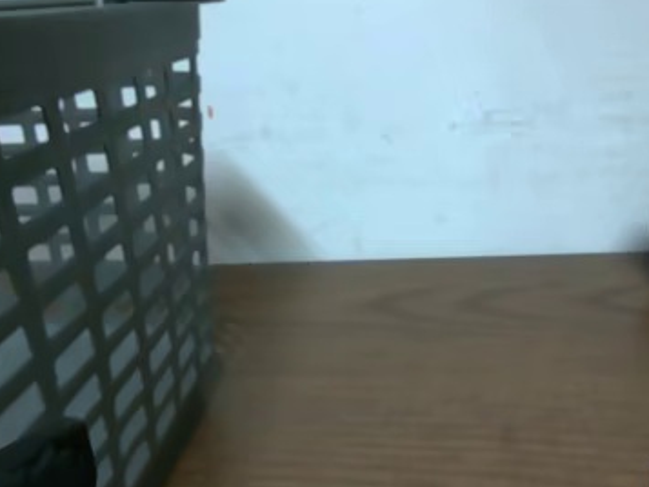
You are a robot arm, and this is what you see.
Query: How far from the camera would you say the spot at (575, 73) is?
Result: Seen from the camera, the spot at (575, 73) lies at a depth of 56.4 centimetres.
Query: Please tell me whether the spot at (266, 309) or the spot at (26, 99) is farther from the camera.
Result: Between the spot at (266, 309) and the spot at (26, 99), the greater distance from the camera belongs to the spot at (266, 309).
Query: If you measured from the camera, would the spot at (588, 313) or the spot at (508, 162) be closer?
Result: Of the spot at (588, 313) and the spot at (508, 162), the lower depth value goes to the spot at (588, 313).
